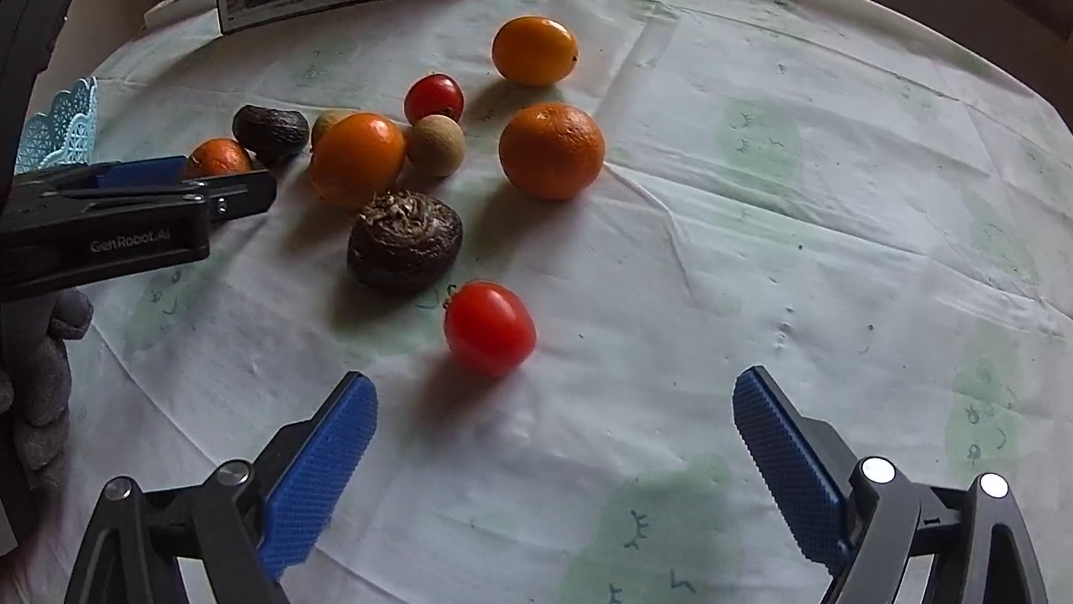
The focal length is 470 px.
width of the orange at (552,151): 3.9 cm
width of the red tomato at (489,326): 2.7 cm
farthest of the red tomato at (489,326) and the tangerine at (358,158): the tangerine
